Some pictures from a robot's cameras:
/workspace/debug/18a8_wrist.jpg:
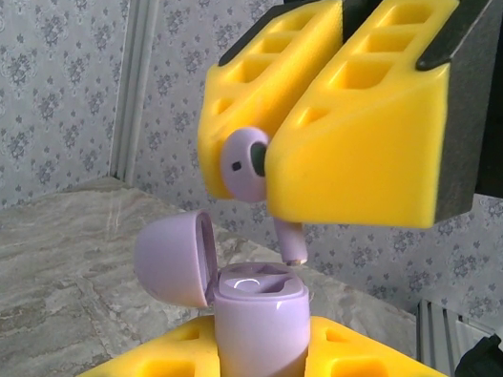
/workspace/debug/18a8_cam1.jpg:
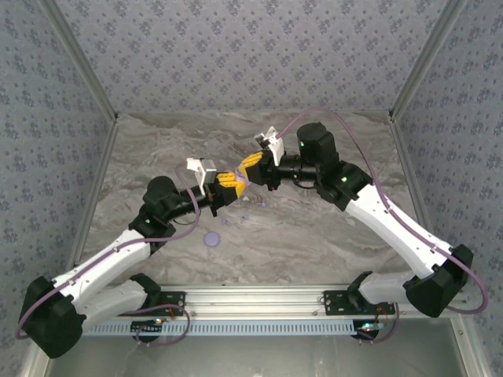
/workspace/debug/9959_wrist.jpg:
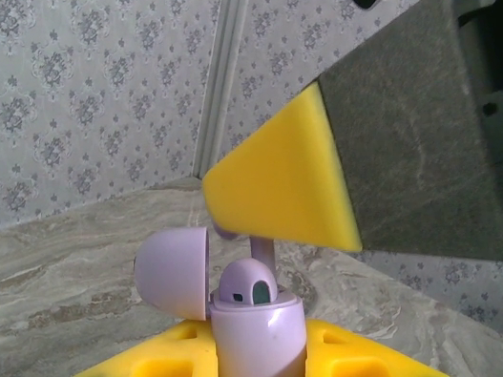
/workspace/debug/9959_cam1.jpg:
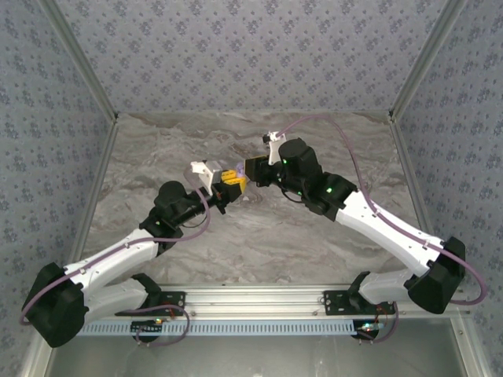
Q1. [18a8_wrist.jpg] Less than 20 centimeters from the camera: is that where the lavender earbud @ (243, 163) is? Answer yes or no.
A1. yes

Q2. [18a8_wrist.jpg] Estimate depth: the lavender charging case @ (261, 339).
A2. 6.9 centimeters

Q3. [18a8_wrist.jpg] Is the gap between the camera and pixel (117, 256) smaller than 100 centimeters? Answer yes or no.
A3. yes

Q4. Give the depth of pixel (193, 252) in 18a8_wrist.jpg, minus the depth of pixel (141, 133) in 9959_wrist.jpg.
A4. -67.4 centimeters

